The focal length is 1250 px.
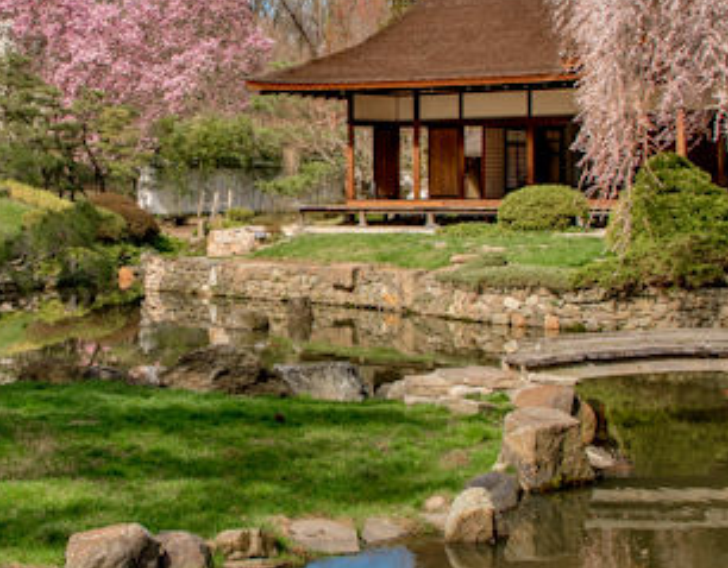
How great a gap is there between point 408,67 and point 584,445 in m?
16.0

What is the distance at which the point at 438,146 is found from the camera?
27391 mm

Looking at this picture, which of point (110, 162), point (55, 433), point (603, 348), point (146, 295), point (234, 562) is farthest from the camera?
point (110, 162)

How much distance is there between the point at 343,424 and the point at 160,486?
2311 mm

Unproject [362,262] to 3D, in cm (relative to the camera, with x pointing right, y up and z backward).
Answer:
(-4, 39, -2231)

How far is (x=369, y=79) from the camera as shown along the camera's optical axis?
81.5 ft

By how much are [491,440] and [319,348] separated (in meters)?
7.71

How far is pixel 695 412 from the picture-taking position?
13.5m

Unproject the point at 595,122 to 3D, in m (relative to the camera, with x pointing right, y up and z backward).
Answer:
(2.95, 2.08, -16.26)

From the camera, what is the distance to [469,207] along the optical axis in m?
24.9

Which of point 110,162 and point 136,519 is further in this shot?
point 110,162

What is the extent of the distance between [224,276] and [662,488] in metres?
14.8

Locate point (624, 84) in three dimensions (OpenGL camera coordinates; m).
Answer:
(3.15, 2.44, -15.49)

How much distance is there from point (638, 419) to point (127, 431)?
5.75m

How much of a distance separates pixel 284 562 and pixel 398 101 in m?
20.0

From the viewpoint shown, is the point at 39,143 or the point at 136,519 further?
the point at 39,143

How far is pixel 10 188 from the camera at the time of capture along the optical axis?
30645mm

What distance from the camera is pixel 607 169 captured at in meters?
16.8

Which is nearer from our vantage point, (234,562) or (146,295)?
(234,562)

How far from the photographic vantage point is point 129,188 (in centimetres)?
3247

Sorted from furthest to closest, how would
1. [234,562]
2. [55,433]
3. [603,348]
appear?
[603,348]
[55,433]
[234,562]

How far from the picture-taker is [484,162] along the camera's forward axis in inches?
1067

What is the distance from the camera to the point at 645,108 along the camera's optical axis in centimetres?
1572
